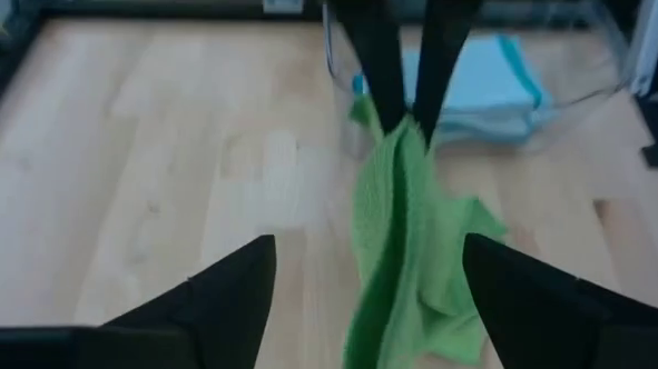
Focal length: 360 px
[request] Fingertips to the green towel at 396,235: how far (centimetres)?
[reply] Roughly 1.5cm
